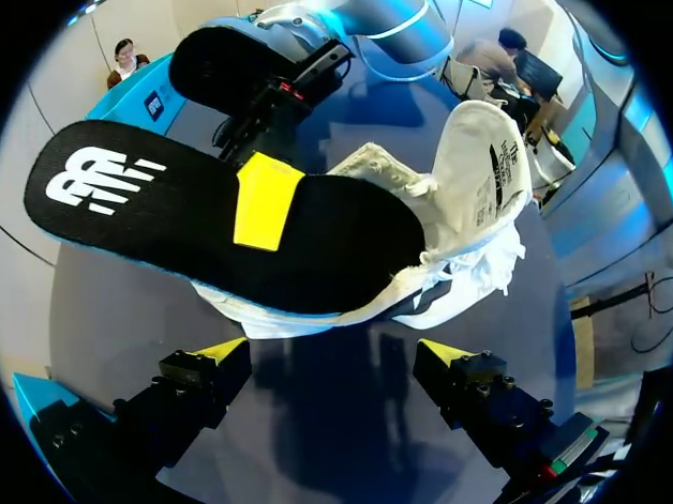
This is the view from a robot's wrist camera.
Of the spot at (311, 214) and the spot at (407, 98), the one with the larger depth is the spot at (407, 98).
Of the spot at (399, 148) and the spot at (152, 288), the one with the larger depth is the spot at (399, 148).
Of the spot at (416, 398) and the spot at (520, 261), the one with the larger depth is the spot at (520, 261).
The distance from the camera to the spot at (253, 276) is 4 in.
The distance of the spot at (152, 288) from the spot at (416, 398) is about 12 in.
